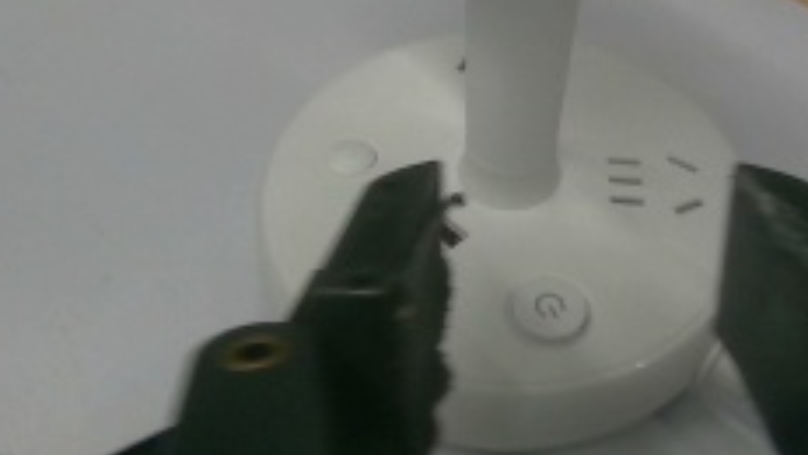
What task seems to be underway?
The gripper seems to be reaching toward a white device, perhaps to press a button on it.

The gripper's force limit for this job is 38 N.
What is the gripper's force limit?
The gripper's force limit is 38 N.

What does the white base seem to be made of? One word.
Plastic

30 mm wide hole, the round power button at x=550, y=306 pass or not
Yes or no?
yes

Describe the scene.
Two dark gripper jaws reach over a rounded white base with an upright post. The base has a button with a symbol, socket-like slots and another raised round spot. It rests on a pale surface, and the image is a little blurry.

